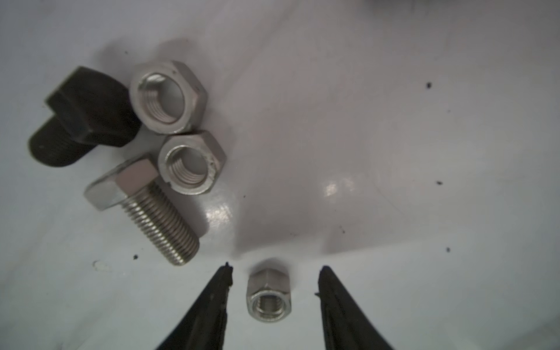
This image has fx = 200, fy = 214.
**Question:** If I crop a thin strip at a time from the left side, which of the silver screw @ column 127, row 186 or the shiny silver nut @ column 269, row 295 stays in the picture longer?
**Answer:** the shiny silver nut

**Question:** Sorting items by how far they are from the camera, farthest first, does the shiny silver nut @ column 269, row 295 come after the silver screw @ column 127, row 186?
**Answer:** no

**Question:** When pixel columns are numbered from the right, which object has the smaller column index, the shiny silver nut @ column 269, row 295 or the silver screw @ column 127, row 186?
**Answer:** the shiny silver nut

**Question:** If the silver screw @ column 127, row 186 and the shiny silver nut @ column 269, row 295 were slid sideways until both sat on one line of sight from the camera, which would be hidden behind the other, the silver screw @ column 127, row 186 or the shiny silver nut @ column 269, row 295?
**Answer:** the shiny silver nut

